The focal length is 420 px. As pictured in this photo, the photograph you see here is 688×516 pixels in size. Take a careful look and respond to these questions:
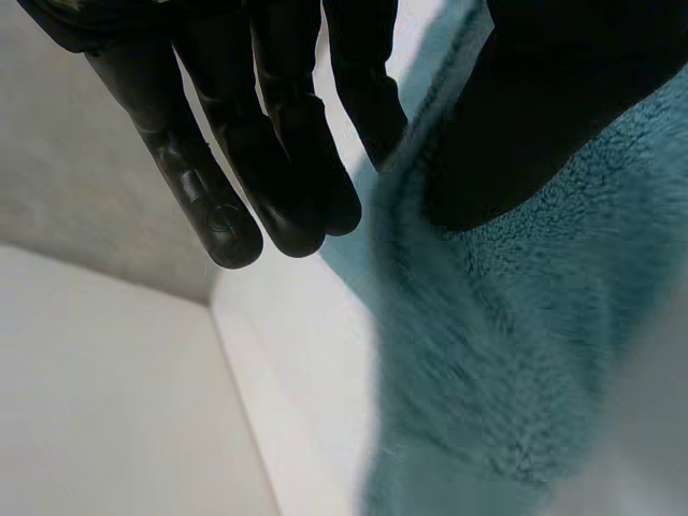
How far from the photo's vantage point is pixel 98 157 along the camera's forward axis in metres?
0.554

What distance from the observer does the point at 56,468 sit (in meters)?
0.328

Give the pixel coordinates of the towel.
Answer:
[538, 324]

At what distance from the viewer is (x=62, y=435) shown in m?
0.351

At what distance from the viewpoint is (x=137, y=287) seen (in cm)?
58.6

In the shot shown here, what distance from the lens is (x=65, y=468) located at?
1.085 feet

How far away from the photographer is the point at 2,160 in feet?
1.640
